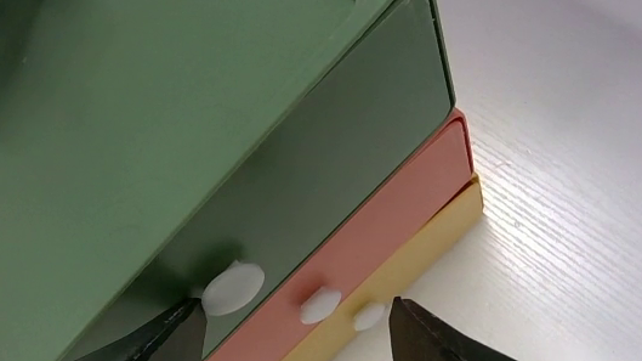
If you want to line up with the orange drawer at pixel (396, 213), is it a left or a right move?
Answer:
right
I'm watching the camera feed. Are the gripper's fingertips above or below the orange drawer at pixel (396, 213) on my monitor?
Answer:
below
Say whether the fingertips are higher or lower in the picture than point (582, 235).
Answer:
lower
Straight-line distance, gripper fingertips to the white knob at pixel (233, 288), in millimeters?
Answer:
20 mm
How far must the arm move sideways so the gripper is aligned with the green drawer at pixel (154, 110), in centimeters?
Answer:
4.0 cm left
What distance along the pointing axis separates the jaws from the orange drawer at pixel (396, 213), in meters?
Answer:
0.062 m
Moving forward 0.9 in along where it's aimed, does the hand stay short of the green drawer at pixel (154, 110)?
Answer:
yes
